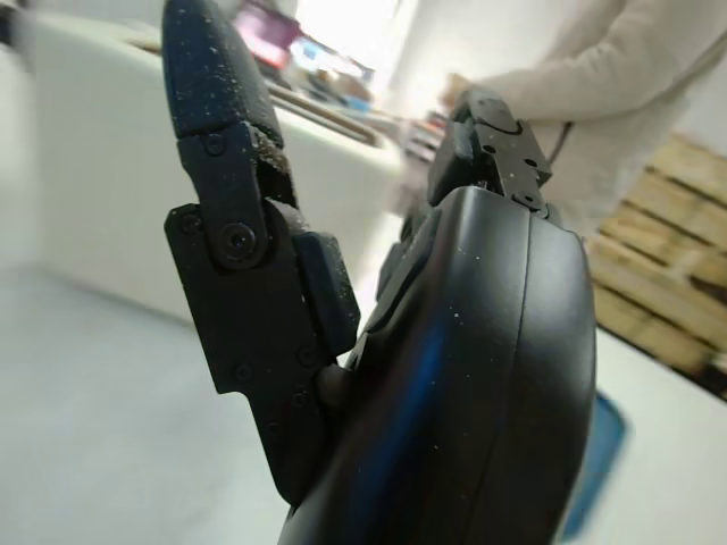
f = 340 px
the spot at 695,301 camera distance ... 2.39 m.
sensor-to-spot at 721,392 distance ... 2.34 m.
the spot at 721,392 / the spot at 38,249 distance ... 3.68 m.
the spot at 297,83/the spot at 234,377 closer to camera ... The spot at 234,377.
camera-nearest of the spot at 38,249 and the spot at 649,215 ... The spot at 38,249.
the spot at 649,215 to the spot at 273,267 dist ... 3.32 m.
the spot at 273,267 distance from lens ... 0.07 m.
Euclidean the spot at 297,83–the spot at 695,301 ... 3.04 m.
